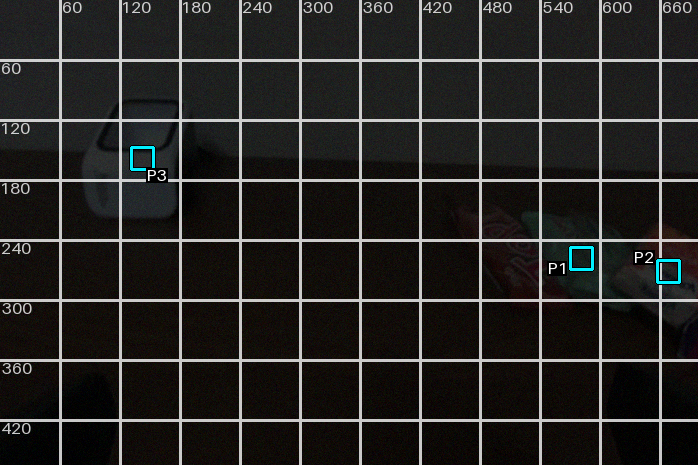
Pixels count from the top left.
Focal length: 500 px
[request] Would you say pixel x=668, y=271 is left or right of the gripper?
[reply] Right.
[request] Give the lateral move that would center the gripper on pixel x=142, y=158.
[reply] Left: 0.197 metres.
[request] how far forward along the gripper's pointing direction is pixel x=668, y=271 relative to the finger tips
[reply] 0.224 metres.
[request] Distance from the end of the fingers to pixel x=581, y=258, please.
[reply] 0.347 metres.
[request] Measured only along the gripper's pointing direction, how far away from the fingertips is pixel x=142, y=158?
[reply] 0.370 metres.
